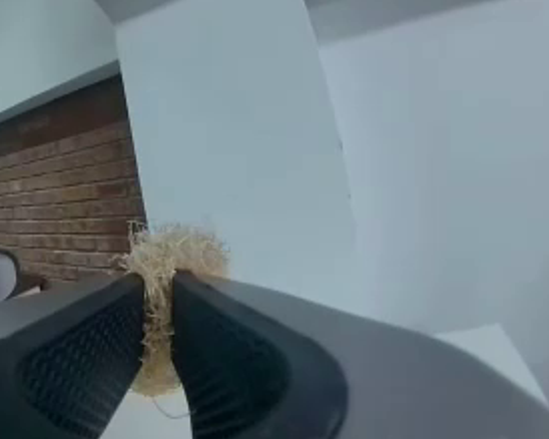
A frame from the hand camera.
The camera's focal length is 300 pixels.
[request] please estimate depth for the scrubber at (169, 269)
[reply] ~11.5cm
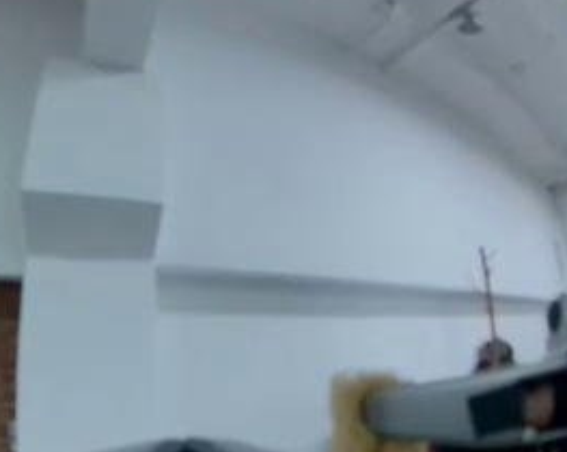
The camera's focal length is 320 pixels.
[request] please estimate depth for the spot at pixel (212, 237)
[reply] ~116.8cm
